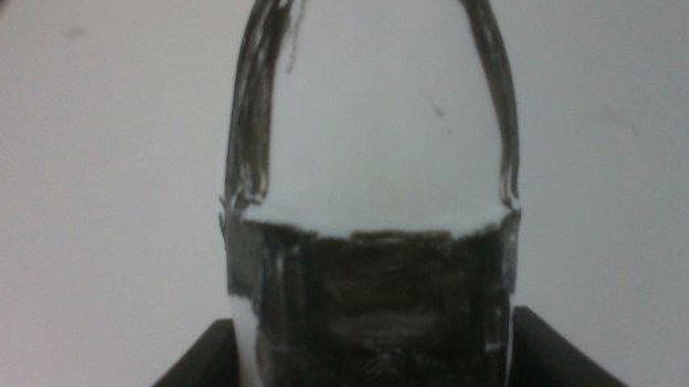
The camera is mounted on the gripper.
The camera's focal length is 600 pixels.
Operator: Tell me: the spot at pixel (518, 264) or the spot at pixel (251, 118), which is nearer the camera?
Robot: the spot at pixel (251, 118)
Operator: Tell me: the spot at pixel (347, 247) or the spot at pixel (478, 289), which is nearer the camera?
Robot: the spot at pixel (347, 247)
Operator: Tell me: the spot at pixel (243, 53) or the shoe at (378, 127), which is nearer the camera?
Robot: the shoe at (378, 127)
Operator: Tell me: the spot at pixel (319, 292) or the spot at pixel (98, 122), which is nearer the camera?
Robot: the spot at pixel (319, 292)
Operator: how far between the spot at pixel (347, 247) and the shoe at (378, 127)
In m, please.
Robot: 0.019 meters
Operator: The spot at pixel (518, 264) from the spot at pixel (243, 53), distance? In m, please.
Robot: 0.102 meters
